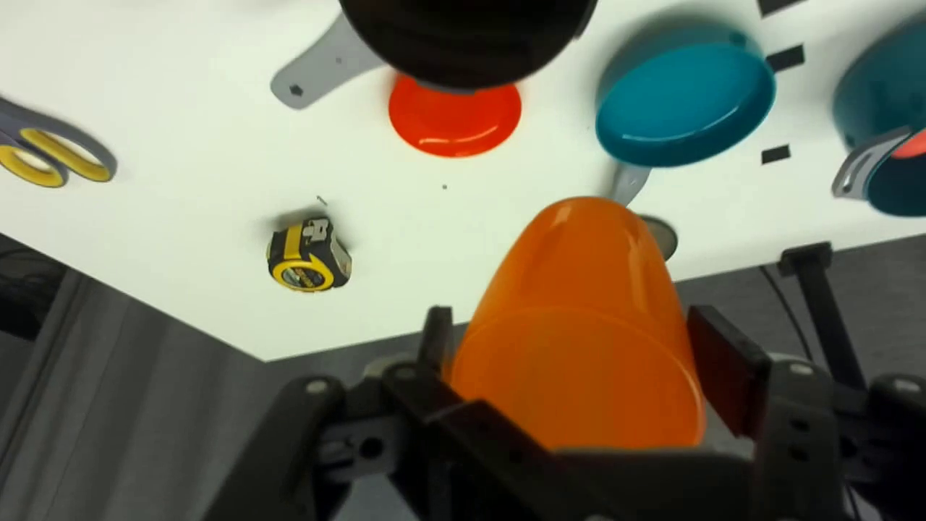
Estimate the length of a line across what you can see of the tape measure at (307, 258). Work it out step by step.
Physical size ≈ 7.1 cm
Edge pixels: (293, 226), (321, 291)
Size in pixels = sqrt((321 - 293)^2 + (291 - 226)^2) = 71 px
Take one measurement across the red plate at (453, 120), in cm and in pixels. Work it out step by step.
Physical size ≈ 9.7 cm
Edge pixels: (387, 112), (517, 125)
Size in pixels = sqrt((517 - 387)^2 + (125 - 112)^2) = 131 px
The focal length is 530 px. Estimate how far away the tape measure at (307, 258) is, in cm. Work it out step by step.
Distance from the camera = focal length * physical size / size in pixels = 530 * 7.1 / 71 = 53.0 cm
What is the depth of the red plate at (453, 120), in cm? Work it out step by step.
Distance from the camera = focal length * physical size / size in pixels = 530 * 9.7 / 131 = 39.2 cm
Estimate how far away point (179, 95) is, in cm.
39.5
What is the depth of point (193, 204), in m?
0.508
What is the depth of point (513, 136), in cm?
42.4
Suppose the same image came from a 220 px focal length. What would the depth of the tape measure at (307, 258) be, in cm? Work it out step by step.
Distance from the camera = focal length * physical size / size in pixels = 220 * 7.1 / 71 = 22.0 cm
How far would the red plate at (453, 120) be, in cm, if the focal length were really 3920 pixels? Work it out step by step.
Distance from the camera = focal length * physical size / size in pixels = 3920 * 9.7 / 131 = 290.3 cm
